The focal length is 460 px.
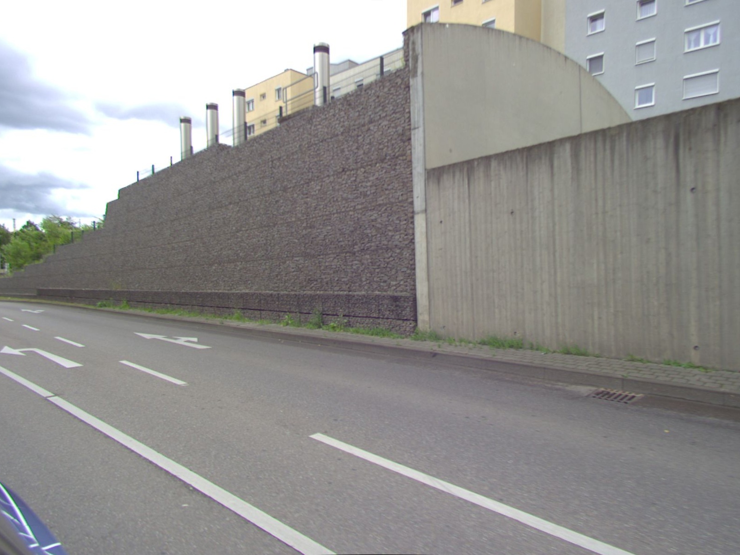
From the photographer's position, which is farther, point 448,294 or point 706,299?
point 448,294

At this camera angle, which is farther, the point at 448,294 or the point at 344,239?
the point at 344,239

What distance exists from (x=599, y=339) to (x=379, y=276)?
483 cm

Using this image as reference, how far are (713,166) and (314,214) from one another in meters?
8.72

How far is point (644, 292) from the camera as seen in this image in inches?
243

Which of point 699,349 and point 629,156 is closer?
point 699,349

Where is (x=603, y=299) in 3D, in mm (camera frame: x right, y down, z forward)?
(3376, 315, 6600)

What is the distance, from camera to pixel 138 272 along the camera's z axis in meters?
22.3

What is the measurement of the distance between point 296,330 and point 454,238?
498cm

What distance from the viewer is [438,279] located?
878 cm

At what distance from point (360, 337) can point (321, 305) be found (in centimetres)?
196

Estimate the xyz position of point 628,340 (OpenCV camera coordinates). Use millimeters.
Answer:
(3605, 848, 6366)

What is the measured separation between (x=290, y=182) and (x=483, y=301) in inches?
290

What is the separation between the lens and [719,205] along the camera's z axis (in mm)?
5562

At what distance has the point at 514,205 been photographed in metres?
7.57

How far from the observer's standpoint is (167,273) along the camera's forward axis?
64.4ft

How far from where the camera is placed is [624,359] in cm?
639

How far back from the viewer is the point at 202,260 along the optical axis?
17246 millimetres

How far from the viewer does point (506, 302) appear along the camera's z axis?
7.68 m

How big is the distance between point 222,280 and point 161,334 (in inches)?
117

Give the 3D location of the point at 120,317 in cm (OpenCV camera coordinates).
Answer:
(-1095, 168, 2047)

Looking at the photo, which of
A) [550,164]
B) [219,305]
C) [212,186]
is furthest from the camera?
[212,186]

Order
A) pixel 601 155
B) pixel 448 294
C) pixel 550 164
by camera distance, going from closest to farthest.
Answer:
pixel 601 155 < pixel 550 164 < pixel 448 294
